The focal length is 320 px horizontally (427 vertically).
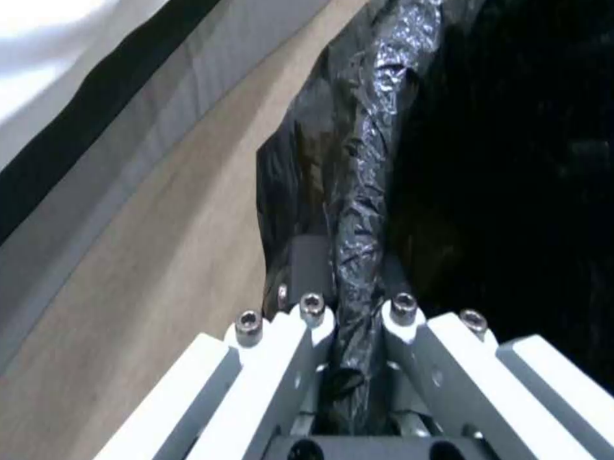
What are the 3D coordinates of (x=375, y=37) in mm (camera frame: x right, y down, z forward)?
(28, -59, 130)

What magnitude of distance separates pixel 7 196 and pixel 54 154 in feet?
0.198

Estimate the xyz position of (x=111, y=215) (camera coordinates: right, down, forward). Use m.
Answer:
(-0.325, -0.019, 0.525)

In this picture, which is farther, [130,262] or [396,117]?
[130,262]

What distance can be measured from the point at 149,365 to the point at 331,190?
0.439 metres

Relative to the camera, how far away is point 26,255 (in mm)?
406

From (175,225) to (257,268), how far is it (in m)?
0.168

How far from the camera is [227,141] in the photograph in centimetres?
68.3

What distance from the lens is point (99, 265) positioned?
0.511 m

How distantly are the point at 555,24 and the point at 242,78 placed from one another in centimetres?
70.0

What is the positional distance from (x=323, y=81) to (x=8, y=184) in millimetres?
351

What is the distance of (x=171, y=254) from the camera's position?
1.801ft

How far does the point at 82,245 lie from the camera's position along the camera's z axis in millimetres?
483

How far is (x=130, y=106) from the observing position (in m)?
0.534

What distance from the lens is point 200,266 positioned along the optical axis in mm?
544

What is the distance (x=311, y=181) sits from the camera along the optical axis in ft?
0.461

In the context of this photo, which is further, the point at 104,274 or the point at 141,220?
the point at 141,220

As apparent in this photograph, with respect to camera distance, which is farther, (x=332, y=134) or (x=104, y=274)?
(x=104, y=274)

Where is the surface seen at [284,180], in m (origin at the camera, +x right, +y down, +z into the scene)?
(-0.011, -0.018, 0.157)

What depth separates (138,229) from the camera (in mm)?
562

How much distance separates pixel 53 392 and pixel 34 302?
95 mm

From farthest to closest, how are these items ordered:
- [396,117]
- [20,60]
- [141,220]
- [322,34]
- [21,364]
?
1. [322,34]
2. [141,220]
3. [21,364]
4. [20,60]
5. [396,117]

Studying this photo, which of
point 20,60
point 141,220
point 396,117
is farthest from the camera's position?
point 141,220
